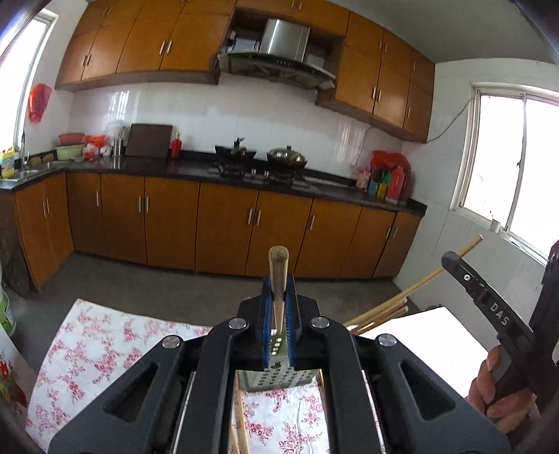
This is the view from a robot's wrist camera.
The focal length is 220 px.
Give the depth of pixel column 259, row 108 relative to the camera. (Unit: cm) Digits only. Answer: 162
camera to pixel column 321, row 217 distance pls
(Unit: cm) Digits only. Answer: 149
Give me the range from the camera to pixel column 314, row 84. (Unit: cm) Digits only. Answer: 144
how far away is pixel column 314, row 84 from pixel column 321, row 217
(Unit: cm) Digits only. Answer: 108
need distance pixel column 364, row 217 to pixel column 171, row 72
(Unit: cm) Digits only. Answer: 182
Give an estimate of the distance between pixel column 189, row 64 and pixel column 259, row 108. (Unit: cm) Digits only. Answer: 72
